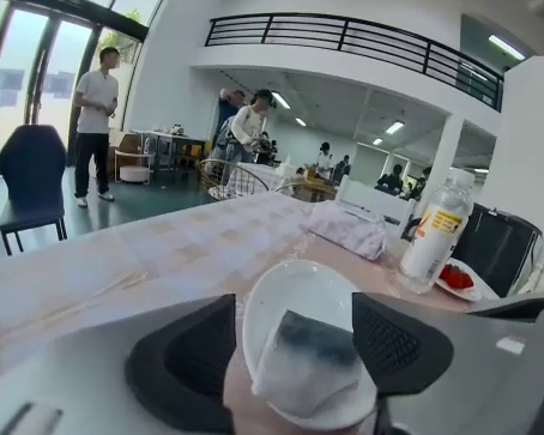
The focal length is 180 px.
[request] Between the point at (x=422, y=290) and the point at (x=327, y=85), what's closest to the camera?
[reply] the point at (x=422, y=290)
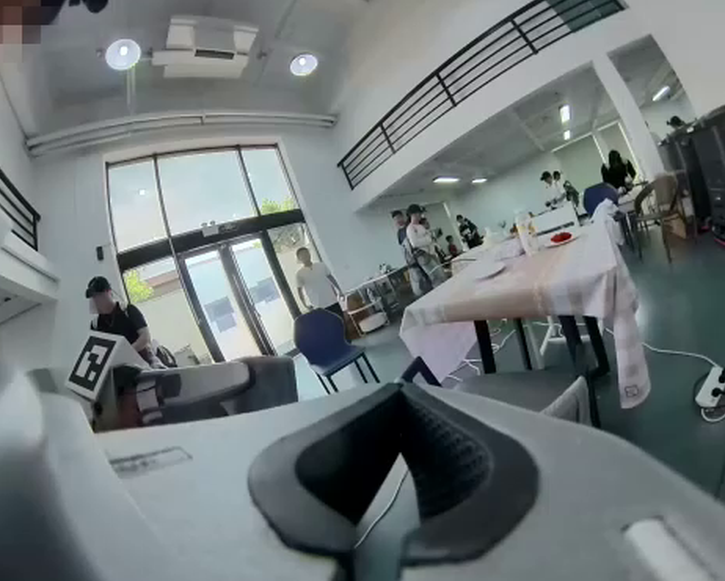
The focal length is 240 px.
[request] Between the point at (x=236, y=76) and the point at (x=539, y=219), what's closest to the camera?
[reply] the point at (x=539, y=219)
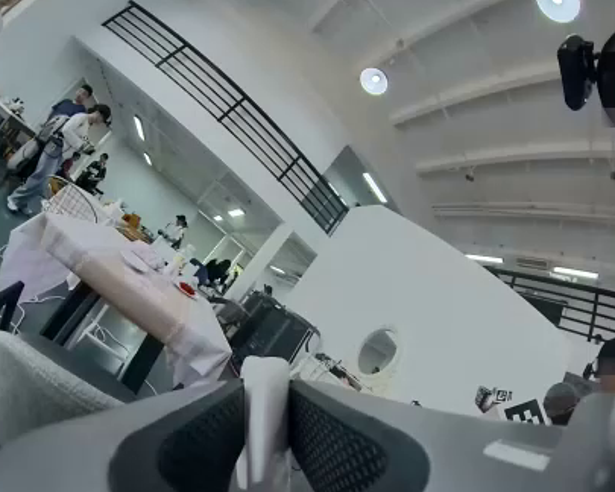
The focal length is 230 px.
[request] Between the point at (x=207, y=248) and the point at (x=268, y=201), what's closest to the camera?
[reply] the point at (x=268, y=201)
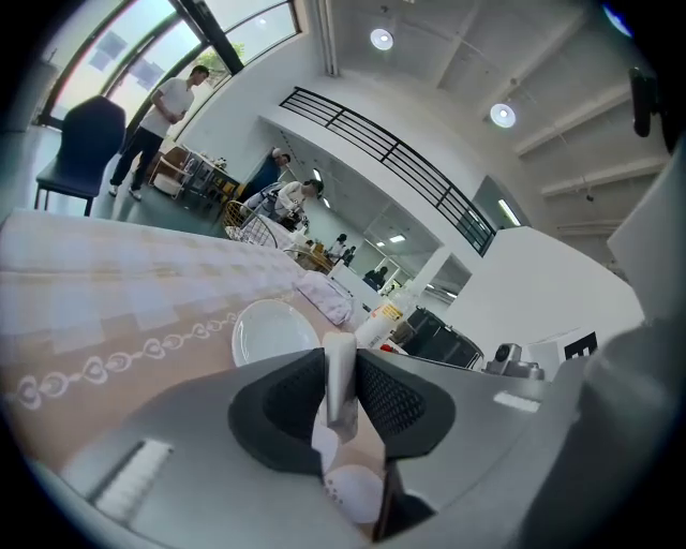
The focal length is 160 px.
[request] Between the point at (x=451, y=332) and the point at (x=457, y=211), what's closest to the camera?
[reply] the point at (x=451, y=332)
